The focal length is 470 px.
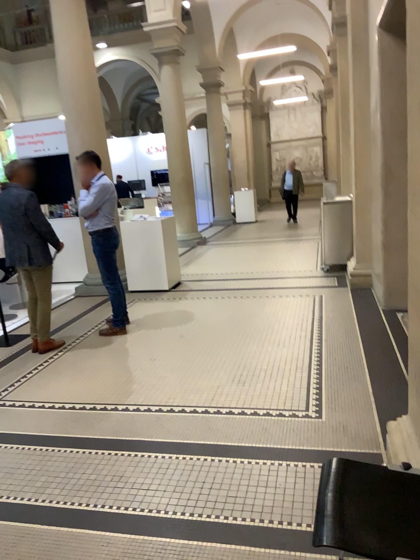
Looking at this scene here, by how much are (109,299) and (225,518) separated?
305cm

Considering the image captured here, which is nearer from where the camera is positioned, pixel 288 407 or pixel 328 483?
pixel 328 483

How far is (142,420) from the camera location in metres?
2.96

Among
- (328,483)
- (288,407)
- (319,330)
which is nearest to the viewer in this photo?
(328,483)

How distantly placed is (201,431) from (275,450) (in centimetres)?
49

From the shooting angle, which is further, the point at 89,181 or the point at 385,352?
the point at 89,181

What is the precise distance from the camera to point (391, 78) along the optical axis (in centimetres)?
456

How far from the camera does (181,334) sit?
14.9 feet

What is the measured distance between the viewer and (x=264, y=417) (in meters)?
2.87

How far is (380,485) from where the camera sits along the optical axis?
1.54 metres

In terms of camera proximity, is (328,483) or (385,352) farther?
(385,352)

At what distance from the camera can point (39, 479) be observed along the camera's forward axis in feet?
8.03

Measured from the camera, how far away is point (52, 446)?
2756 mm

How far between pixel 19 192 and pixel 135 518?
300cm

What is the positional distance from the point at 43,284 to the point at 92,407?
151cm

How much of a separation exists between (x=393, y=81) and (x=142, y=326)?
3.54m

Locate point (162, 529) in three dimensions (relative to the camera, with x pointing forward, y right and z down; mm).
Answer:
(2008, -211, 1083)

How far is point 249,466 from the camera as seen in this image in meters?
2.41

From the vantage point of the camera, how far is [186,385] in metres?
3.43

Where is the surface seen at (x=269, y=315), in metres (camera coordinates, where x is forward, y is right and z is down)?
(4.83, 0.60, 0.38)

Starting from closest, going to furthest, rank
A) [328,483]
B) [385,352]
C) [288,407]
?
[328,483] → [288,407] → [385,352]

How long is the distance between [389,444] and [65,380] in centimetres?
250

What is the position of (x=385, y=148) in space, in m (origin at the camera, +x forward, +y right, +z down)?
(4.70, 1.76, -1.31)
